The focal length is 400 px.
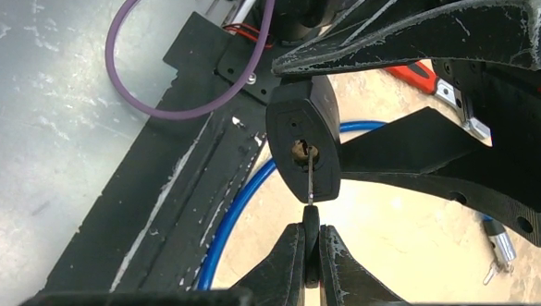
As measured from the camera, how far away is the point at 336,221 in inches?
17.67

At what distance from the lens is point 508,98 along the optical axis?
5.95 inches

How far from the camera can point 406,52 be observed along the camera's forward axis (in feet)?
0.490

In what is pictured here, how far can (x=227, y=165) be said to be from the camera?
0.417 meters

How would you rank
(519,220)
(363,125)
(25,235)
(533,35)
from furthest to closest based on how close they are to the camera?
(363,125) → (25,235) → (519,220) → (533,35)

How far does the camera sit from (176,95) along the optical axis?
40.8 cm

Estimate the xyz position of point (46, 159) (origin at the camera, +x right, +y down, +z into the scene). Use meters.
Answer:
(-0.187, 0.006, 0.362)

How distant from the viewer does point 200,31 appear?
1.409 ft

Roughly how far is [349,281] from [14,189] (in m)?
0.347

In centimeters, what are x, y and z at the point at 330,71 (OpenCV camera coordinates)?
(2.7, -3.5, 17.5)

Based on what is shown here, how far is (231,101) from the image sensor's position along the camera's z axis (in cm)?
43.0

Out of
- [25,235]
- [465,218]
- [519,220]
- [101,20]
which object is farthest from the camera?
[465,218]

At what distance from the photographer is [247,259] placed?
408mm

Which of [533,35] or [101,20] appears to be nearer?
[533,35]

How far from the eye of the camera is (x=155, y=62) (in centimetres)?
40.9

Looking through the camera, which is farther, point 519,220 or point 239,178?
point 239,178

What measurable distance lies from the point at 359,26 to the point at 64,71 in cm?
29.8

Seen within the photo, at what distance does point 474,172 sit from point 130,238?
301 mm

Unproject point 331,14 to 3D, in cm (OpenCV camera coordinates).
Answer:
(5.3, -12.0, 34.7)

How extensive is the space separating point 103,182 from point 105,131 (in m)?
0.046

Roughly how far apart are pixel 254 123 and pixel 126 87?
128 mm

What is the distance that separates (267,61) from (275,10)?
0.232 feet

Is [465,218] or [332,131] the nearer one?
[332,131]
